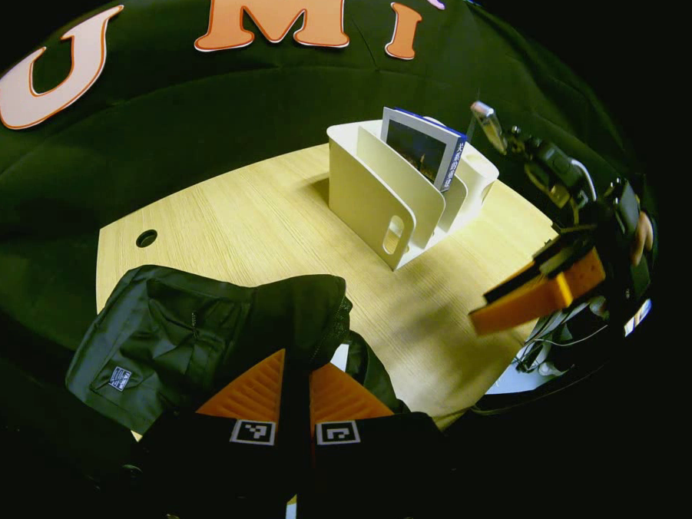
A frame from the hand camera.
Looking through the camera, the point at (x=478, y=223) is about 0.579 m away.
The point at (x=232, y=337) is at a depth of 0.275 m.
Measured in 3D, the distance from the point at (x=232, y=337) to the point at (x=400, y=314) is 0.265 m.
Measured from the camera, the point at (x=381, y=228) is 0.418 m away.
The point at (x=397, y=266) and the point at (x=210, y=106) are 0.534 m apart.
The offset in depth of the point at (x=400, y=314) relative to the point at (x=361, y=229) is -0.077 m.
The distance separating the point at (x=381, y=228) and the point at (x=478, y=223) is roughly 0.340 m.
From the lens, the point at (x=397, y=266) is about 0.439 m away.
